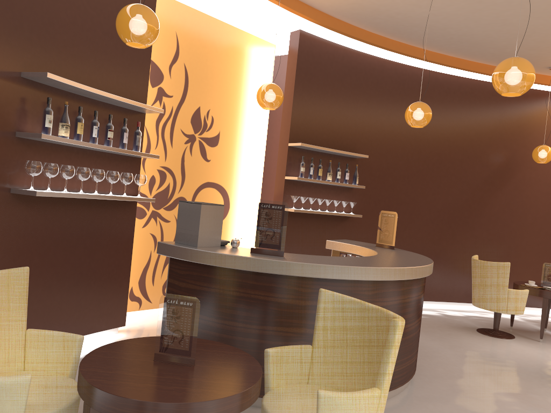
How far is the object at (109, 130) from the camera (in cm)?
424.7
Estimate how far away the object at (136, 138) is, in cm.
454.3
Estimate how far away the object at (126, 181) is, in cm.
448.1
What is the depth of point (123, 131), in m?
4.364
